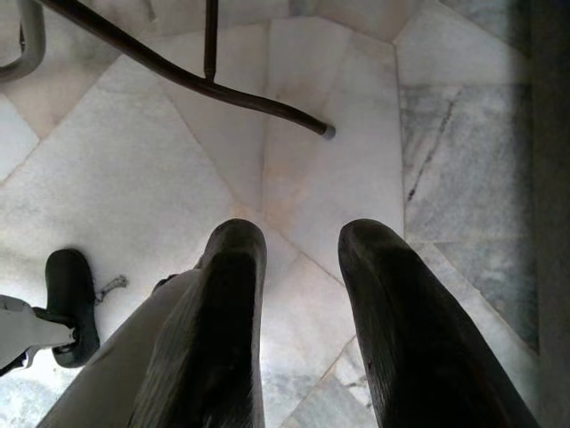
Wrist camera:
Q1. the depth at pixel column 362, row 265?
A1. 83 millimeters

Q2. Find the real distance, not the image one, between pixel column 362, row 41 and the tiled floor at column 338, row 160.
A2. 217 millimeters

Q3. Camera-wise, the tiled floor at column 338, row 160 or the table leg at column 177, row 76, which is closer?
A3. the table leg

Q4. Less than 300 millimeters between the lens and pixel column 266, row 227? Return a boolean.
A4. false

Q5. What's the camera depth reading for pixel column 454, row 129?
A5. 650 millimeters

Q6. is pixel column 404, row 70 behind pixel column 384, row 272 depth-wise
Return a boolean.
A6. true

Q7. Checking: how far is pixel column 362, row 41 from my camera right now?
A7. 643 millimeters

